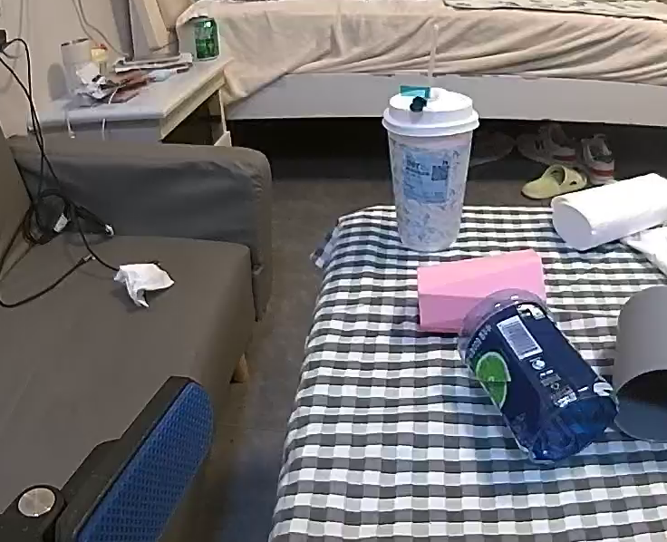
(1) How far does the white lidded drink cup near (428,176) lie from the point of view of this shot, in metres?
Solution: 0.50 m
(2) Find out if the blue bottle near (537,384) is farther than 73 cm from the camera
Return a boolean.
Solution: false
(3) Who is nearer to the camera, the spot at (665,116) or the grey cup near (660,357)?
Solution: the grey cup near (660,357)
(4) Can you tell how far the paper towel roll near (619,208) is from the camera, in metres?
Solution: 0.52 m
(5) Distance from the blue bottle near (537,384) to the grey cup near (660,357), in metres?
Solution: 0.09 m
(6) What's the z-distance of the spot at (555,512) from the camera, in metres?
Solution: 0.30 m
